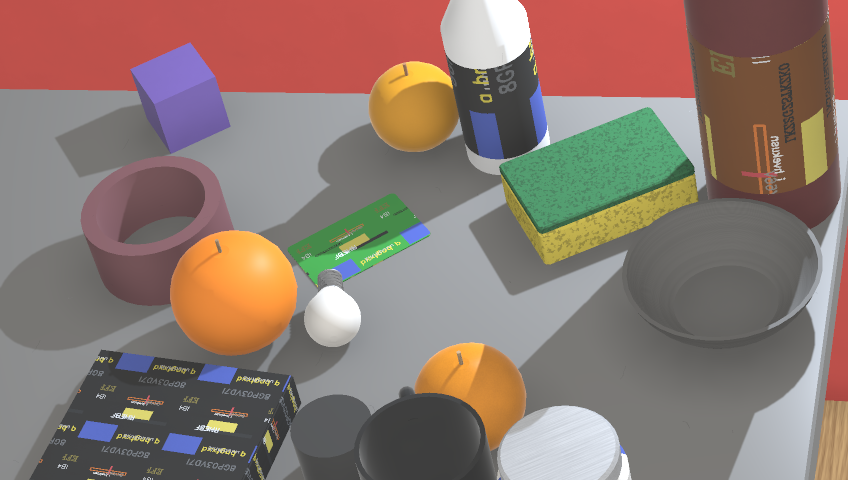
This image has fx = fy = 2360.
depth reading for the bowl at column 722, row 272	1.52 meters
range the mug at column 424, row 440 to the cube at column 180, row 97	0.41 meters
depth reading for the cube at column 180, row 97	1.68 meters
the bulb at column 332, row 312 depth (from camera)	1.51 meters
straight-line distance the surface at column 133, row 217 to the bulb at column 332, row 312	0.21 meters
